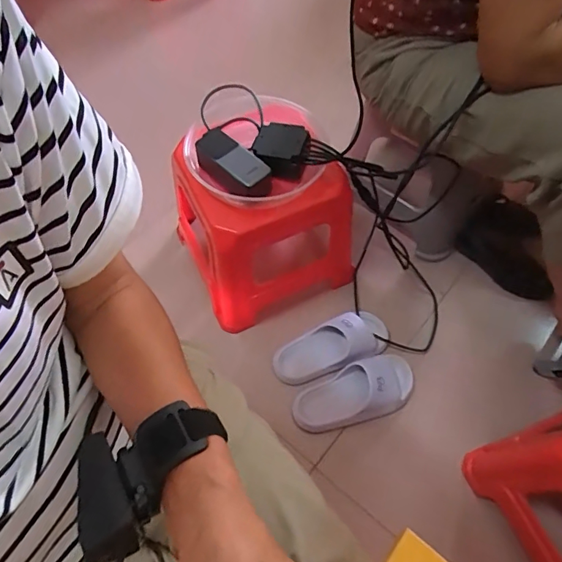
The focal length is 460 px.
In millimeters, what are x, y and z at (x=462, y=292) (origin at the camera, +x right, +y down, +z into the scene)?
(406, 25, 1035)

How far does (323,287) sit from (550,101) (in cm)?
52.1

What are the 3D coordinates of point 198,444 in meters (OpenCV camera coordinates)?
(-0.047, 0.094, 0.267)

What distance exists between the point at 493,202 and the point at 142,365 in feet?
3.17

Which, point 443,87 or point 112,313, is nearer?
point 112,313

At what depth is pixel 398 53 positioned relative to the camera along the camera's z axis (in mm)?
698

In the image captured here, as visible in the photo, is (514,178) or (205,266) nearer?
(514,178)

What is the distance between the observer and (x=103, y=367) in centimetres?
32.8

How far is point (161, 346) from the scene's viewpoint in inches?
12.49

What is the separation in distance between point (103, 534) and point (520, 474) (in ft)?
2.06

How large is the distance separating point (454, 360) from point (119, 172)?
0.97 metres

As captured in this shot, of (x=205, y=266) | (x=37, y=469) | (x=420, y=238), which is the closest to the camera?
(x=37, y=469)

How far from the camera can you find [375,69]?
69.2cm

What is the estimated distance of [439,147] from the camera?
2.311 feet

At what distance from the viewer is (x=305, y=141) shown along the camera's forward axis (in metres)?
0.70

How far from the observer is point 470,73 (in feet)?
2.29

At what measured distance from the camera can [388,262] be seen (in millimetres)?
1007

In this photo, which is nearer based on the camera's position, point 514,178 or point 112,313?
point 112,313

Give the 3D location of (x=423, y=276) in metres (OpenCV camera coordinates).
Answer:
(0.297, -0.010, 0.962)

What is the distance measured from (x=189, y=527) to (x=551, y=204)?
2.049 ft

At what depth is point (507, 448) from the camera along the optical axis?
0.72m

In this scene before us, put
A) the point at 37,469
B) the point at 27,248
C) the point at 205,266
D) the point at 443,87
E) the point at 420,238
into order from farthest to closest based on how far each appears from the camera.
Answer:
the point at 420,238, the point at 205,266, the point at 443,87, the point at 37,469, the point at 27,248

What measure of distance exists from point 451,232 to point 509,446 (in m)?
0.47
